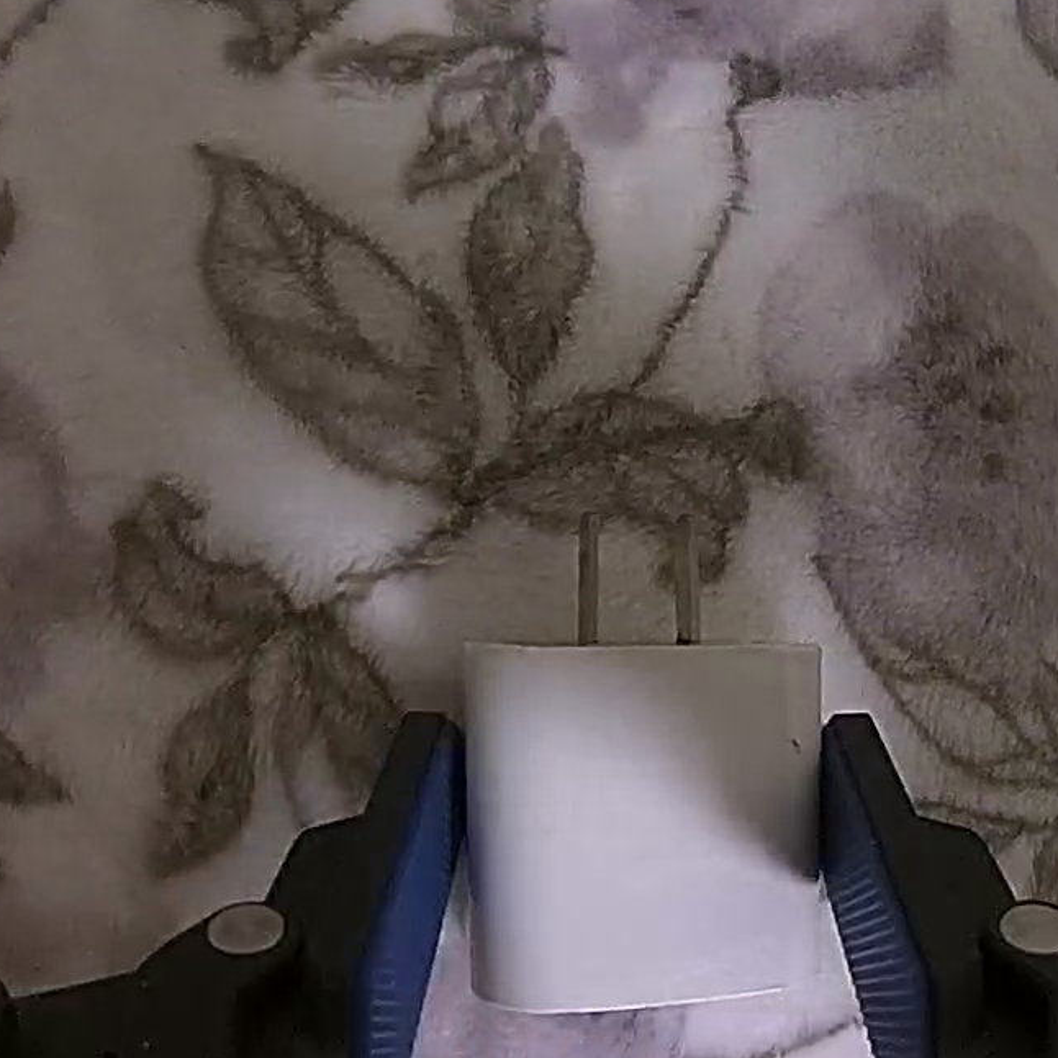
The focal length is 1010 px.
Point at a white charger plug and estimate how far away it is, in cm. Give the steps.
Pixel: (646, 863)
Edge pixels: (468, 767), (817, 762)
Apparent span = sqrt((817 - 468)^2 + (767 - 762)^2) = 349 px
Actual span ≈ 3.9 cm
Depth = focal length * actual span / apparent span = 1010 * 3.9 / 349 = 11.3 cm
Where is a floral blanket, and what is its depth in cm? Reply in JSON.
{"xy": [126, 20], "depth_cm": 12.6}
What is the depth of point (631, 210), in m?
0.141
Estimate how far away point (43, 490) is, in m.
0.117
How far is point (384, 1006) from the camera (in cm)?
7.5
